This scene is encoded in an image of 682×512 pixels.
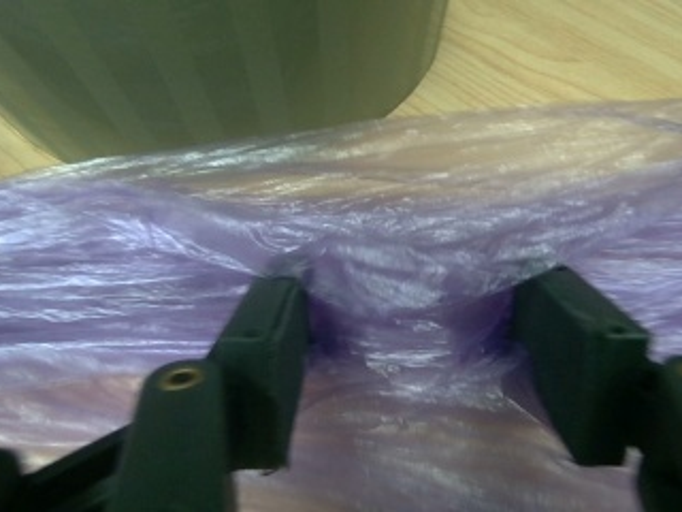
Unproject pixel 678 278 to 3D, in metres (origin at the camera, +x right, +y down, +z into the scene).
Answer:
(0.069, 0.005, 0.091)

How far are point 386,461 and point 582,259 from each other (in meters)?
0.057

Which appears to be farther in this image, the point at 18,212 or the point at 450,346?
the point at 18,212

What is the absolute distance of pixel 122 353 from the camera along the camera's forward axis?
96 millimetres

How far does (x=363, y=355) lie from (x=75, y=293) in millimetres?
62

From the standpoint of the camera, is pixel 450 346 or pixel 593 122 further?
pixel 593 122

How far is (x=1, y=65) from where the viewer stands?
0.108m

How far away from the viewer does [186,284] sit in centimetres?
10.1

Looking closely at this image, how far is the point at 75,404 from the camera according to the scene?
9.2cm

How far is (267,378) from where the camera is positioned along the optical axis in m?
0.069

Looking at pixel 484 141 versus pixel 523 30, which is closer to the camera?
pixel 484 141

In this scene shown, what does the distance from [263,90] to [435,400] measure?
8.7 cm

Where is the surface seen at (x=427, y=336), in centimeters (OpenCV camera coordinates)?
(1.7, 1.6, 9.0)

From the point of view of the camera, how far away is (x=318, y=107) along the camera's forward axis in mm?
118

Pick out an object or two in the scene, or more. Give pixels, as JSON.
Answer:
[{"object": "purple bag", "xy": [557, 193]}]

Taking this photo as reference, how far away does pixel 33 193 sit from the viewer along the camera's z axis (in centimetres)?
11.4

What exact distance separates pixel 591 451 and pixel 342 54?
103mm

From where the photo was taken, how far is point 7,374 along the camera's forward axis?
0.095 metres
